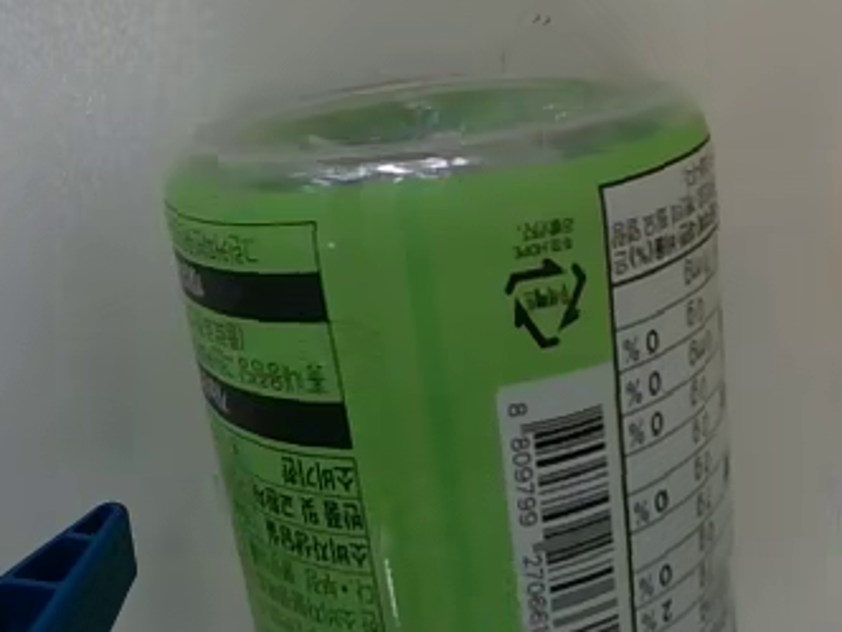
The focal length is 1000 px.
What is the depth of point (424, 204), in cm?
8.9
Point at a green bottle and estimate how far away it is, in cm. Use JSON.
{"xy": [478, 534], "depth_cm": 9.8}
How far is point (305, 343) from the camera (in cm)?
9.5
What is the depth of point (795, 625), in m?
0.198
